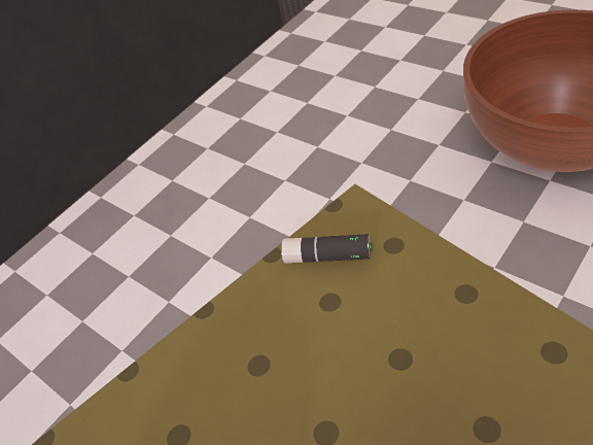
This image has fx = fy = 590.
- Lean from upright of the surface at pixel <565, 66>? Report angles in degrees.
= 34
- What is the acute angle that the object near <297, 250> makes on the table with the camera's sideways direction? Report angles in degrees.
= 5
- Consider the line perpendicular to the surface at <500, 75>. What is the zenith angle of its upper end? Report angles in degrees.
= 62
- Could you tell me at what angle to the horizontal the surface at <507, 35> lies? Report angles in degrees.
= 87
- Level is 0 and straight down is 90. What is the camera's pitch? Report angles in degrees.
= 47
